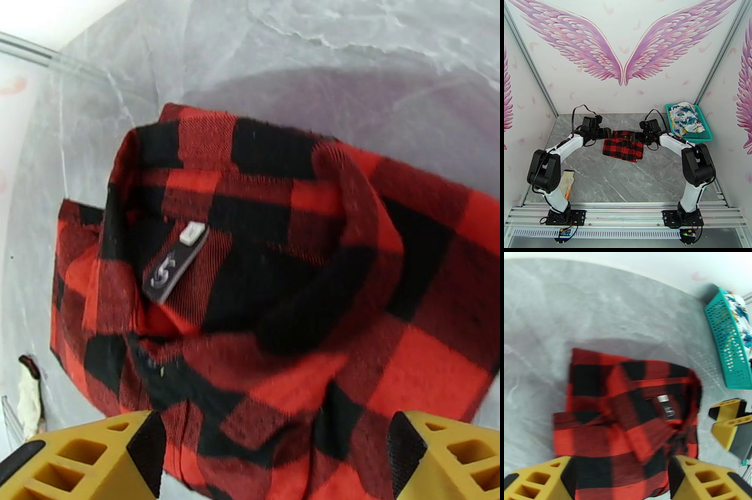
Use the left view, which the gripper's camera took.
> Robot, how far forward along the gripper's pointing direction is the shirt at (298, 284) from your fingertips?
That'd be 44mm.
> With depth held fixed, what translation aligns the gripper with the shirt at (298, 284)?
Jog 6mm right and 22mm up.
